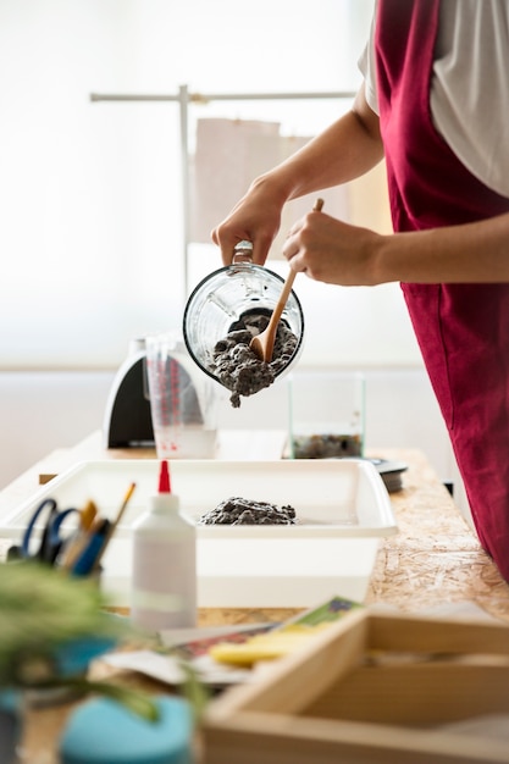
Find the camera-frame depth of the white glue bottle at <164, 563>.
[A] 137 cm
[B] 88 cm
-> A
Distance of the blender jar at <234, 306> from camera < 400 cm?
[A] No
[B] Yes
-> B
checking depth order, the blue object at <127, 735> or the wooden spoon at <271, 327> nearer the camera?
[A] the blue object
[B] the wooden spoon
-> A
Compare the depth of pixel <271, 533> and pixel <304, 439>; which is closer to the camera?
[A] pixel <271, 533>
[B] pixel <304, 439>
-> A
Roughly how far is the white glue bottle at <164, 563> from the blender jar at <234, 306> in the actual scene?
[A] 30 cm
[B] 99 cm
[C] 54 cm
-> C
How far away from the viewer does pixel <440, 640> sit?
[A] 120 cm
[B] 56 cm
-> A
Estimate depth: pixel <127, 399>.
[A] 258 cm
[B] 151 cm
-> A
